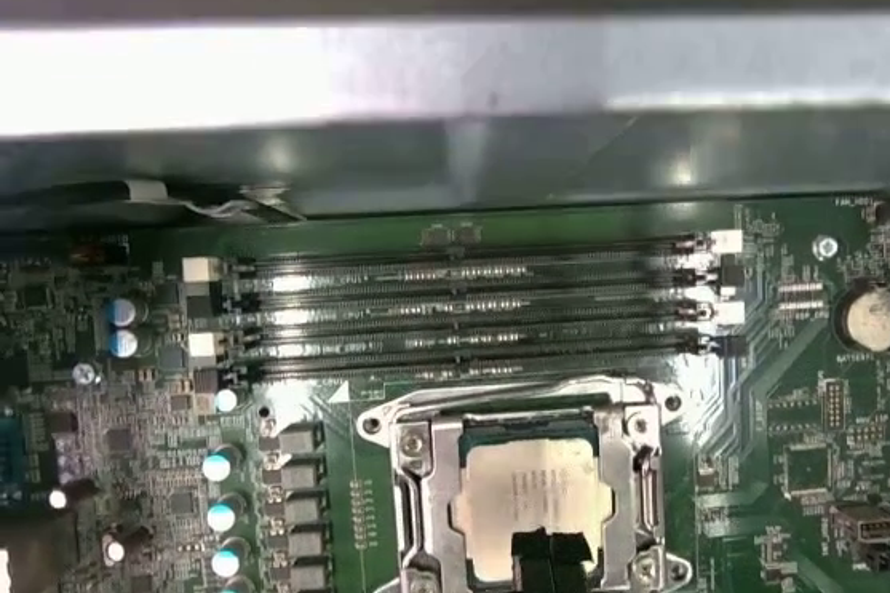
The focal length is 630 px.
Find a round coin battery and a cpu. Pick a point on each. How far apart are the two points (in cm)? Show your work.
Round coin battery: at (871, 315), depth ≈ 20.2 cm
Cpu: at (539, 499), depth ≈ 19.5 cm
Offset in the image plane ≈ 12.2 cm
Depth offset = 20.2 - 19.5 = 0.7 cm
Distance = √(offset in the image plane² + depth offset²) = √(12.2² + 0.7²) = 12.2 cm
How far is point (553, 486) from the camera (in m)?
0.195
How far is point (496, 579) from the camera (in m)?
0.194
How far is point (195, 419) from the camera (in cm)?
19.2
